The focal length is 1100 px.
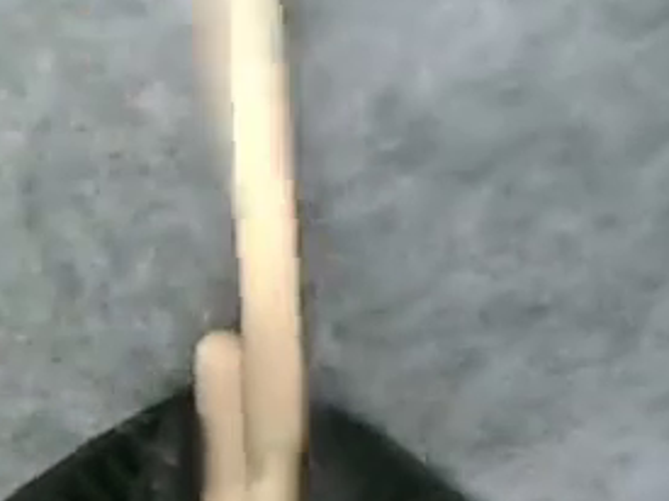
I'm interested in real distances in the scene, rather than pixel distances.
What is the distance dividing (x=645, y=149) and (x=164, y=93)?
0.054 metres

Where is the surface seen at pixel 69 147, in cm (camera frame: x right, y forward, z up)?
(-2.8, 11.6, 1.1)

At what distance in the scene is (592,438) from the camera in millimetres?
141

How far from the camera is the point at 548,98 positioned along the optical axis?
0.399 feet

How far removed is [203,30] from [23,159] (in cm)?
2.4

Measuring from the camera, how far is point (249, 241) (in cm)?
12.4

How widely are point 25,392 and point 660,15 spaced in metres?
0.082

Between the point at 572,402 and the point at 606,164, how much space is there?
31mm

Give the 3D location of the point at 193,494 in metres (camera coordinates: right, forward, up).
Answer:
(-0.015, 0.119, -0.027)

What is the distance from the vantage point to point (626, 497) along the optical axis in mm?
146

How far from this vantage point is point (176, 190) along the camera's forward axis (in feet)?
0.395

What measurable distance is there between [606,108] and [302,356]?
44mm

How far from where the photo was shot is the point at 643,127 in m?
0.125

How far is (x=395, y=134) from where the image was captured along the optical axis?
0.395 feet

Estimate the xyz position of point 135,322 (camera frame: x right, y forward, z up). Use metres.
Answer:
(-0.023, 0.125, -0.008)

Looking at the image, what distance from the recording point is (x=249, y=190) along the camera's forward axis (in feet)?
0.399

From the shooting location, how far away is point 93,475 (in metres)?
0.109
